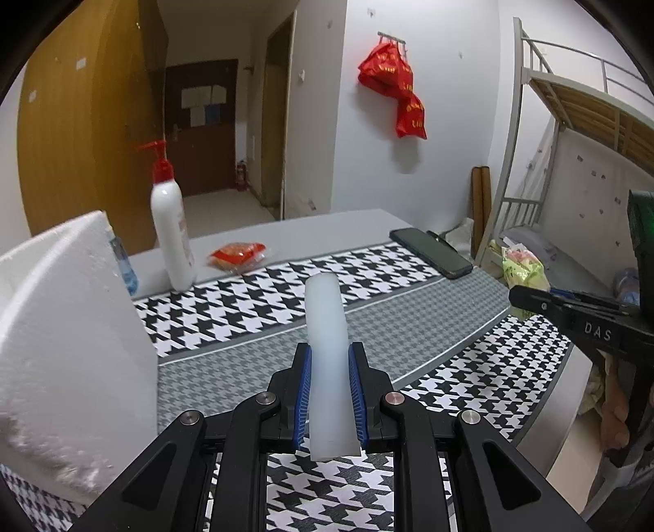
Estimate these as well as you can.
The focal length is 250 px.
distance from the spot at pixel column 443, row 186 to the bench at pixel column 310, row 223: 164.6 cm
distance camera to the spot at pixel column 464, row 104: 133.6 cm
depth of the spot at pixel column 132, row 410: 12.4 cm
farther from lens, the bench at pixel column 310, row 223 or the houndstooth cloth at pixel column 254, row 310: the bench
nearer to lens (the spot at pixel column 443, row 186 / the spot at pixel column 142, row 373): the spot at pixel column 142, row 373
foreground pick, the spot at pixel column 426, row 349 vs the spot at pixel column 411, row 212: the spot at pixel column 426, row 349
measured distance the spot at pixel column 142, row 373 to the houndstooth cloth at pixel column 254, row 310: 15.3 cm
